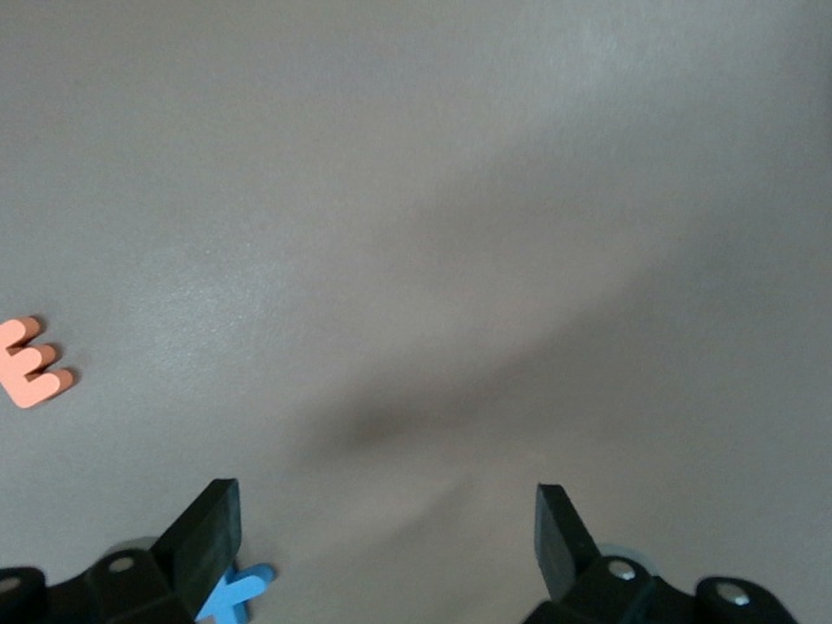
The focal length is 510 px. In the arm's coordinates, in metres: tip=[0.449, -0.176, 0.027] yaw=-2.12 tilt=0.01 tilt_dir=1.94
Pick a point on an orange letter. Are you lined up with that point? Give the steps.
Orange letter: pixel (33, 365)
Going straight down, the gripper lands at: (395, 464)
Gap right in the picture ≈ -0.136 m
Gap up in the picture ≈ 0.044 m
Picture right, in the arm's axes = (cos(yaw), sin(yaw)) = (cos(-2.12), sin(-2.12)) = (-0.522, -0.853)
Picture up, in the arm's axes = (-sin(yaw), cos(yaw)) = (0.853, -0.522)
Move = gap right × picture right + gap up × picture up = -0.136 × (-0.522, -0.853) + 0.044 × (0.853, -0.522) = (0.109, 0.093) m
New position = tip + move = (0.449, -0.176) + (0.109, 0.093) = (0.558, -0.083) m
Distance to move = √(0.109² + 0.093²) = 0.143 m
Lined up (within 0.02 m)? 0.143 ≥ 0.02, so no
